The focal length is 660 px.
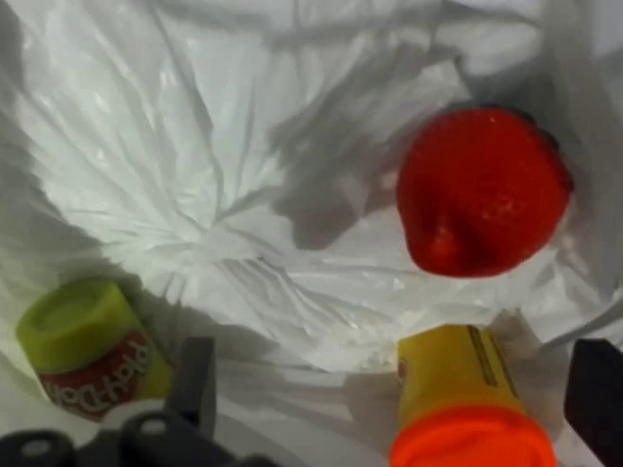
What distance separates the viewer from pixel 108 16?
0.577 ft

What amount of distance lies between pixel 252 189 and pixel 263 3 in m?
0.057

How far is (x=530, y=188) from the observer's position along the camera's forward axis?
0.173 m

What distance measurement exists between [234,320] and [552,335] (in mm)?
113

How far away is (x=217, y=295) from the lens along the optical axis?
0.771 ft

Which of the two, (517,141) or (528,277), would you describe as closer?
(517,141)

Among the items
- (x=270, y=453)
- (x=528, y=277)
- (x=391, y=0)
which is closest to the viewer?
(x=391, y=0)

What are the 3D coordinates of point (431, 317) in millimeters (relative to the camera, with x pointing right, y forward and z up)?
(42, 236, -30)

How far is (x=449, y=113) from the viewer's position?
7.51 inches

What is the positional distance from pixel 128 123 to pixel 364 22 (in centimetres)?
7.4

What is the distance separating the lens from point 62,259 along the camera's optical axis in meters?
0.228

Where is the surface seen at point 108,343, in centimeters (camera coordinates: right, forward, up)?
(-6.7, 21.3, -3.7)

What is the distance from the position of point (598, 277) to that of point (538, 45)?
81mm

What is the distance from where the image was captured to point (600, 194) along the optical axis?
19.5 cm

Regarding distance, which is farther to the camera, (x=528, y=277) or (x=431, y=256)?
(x=528, y=277)

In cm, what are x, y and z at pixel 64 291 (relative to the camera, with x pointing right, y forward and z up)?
(-8.8, 22.8, -2.1)

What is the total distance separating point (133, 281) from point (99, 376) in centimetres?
3.7

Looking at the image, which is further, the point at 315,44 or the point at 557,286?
the point at 557,286

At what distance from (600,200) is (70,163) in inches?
6.28

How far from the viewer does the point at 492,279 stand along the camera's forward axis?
22.4 centimetres

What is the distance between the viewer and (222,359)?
25.6cm

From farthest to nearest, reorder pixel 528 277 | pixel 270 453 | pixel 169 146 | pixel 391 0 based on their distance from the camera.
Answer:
pixel 270 453 > pixel 528 277 > pixel 169 146 > pixel 391 0

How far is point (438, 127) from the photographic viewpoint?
18.7cm
